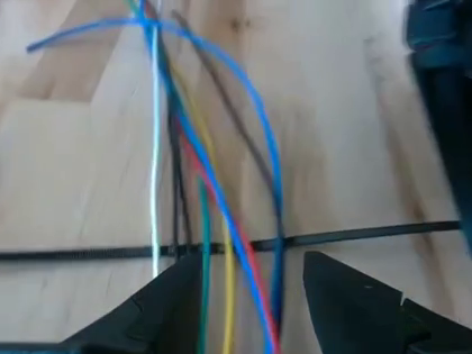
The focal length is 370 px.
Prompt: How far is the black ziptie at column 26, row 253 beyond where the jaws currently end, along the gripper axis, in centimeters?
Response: Measured along the approach axis, the fingertips are short of the black ziptie at column 26, row 253 by 3.7 centimeters.

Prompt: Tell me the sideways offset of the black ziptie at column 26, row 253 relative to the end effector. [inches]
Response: The lateral shift required before the jaws line up with the black ziptie at column 26, row 253 is 3.5 inches left.

